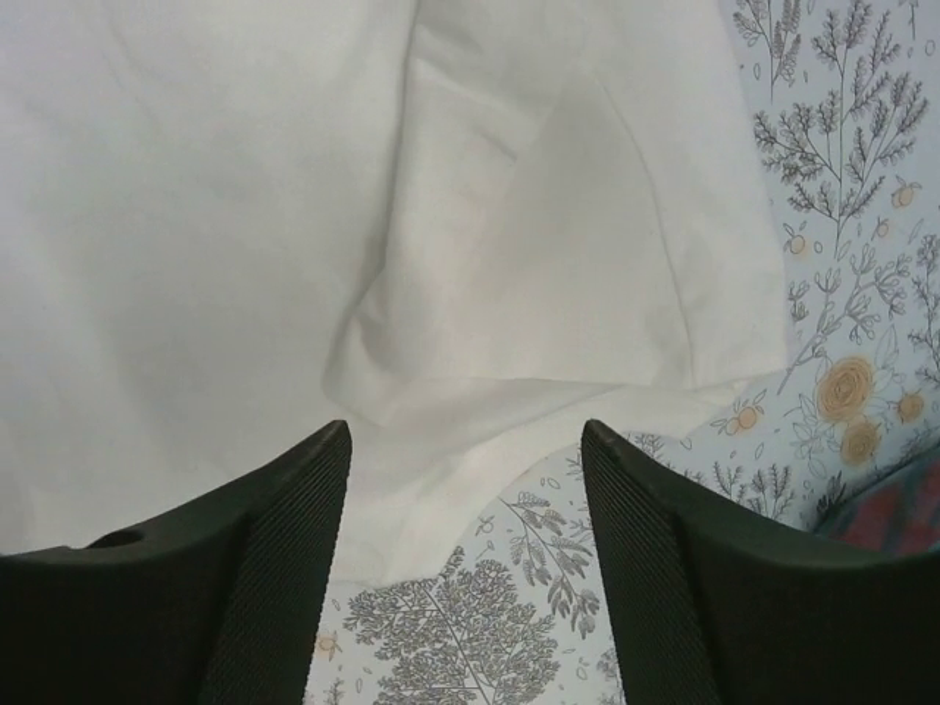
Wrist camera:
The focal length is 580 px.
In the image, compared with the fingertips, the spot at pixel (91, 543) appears lower.
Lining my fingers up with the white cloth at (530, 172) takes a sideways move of 2.6 cm to the right.
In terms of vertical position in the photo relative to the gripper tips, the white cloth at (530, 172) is further up.
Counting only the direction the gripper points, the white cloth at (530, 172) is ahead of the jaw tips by 13.5 cm.
